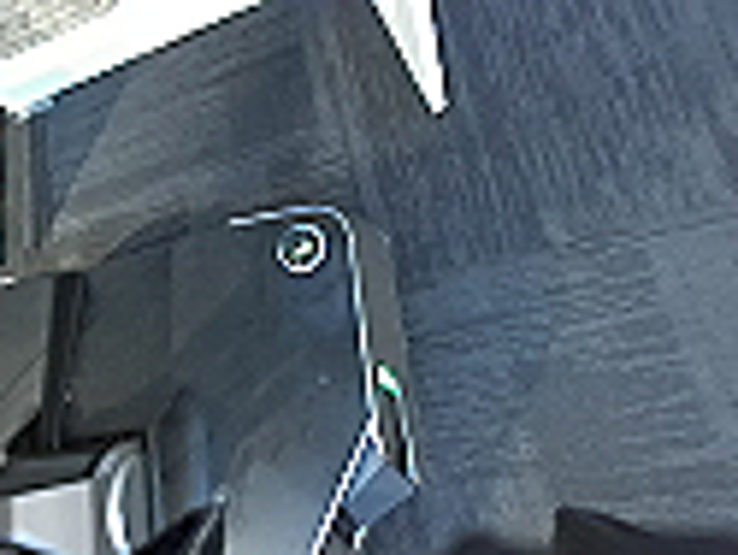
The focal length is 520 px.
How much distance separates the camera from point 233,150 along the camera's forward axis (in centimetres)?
94.9

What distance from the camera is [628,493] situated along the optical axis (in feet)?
2.36

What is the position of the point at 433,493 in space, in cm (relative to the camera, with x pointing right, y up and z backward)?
(9.4, -31.7, -77.0)

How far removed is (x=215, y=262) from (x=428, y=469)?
439 mm

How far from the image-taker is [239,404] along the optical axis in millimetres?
548

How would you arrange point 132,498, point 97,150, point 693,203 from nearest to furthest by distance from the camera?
point 132,498 → point 693,203 → point 97,150

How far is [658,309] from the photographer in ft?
2.48

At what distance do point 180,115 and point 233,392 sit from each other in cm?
66.8

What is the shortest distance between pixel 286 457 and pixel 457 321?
0.38 meters

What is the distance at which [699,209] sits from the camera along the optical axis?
76.9 cm

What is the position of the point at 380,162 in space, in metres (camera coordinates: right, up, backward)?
(0.018, 0.194, -0.880)

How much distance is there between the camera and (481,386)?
0.78m

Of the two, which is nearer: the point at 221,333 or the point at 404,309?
the point at 221,333

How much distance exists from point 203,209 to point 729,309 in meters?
0.83

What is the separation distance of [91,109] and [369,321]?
2.874 feet

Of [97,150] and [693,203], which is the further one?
[97,150]

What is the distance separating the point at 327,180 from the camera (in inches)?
35.22

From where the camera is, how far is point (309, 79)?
36.95 inches

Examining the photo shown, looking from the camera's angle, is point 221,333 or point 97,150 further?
point 97,150

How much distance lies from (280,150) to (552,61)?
18.35 inches

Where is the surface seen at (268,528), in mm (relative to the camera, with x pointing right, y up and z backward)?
(-101, -251, -504)

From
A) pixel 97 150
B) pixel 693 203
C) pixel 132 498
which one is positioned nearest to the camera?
pixel 132 498

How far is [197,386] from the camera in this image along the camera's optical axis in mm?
565
